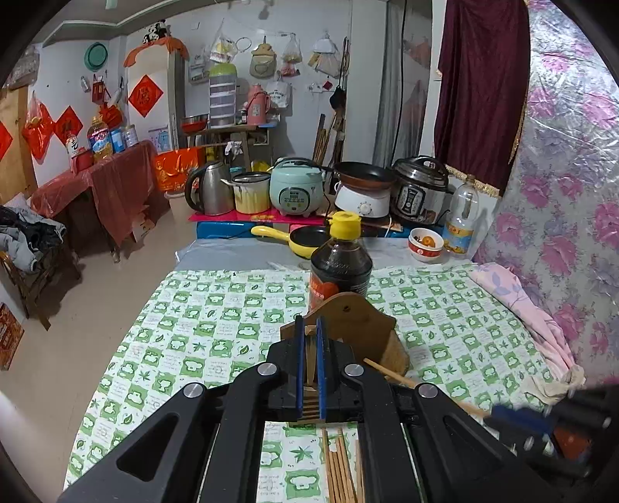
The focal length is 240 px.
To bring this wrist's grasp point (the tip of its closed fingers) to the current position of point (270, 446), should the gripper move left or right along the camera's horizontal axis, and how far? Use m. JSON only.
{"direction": "left", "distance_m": 0.055}

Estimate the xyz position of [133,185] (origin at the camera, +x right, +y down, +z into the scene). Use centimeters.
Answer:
(-129.6, -57.6, 131.7)

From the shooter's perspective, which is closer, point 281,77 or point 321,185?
point 321,185

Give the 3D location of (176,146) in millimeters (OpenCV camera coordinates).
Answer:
(-1259, -1100, 1785)

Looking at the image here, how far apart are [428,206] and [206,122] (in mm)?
1795

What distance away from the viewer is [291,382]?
75 mm

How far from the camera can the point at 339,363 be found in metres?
0.086

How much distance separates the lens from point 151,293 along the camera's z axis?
1.156 meters

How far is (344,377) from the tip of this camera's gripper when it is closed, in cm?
5.6

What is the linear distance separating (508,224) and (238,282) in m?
0.805

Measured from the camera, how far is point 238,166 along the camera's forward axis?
1.799 meters

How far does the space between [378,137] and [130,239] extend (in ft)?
7.626

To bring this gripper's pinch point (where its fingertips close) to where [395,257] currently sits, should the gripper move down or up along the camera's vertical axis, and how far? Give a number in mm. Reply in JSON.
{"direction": "up", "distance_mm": 55}

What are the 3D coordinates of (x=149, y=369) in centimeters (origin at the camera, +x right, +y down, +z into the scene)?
(-29.1, 19.0, 32.4)

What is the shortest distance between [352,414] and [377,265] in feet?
2.021

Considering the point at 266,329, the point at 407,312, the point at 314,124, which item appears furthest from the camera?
the point at 314,124

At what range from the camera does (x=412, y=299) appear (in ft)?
1.742

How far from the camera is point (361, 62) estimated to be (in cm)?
146.9

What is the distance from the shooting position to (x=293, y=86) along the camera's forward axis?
175.0cm

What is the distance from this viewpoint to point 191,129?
5.029 ft

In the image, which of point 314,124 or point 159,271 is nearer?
point 159,271

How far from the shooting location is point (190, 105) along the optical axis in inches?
68.81

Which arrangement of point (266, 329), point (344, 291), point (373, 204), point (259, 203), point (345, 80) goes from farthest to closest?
point (345, 80) → point (259, 203) → point (373, 204) → point (266, 329) → point (344, 291)

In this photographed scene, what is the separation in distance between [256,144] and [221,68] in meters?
0.774

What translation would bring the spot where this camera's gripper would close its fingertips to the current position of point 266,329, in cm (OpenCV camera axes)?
(-8.4, 9.1, 30.9)

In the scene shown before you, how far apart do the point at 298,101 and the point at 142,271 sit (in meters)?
1.934
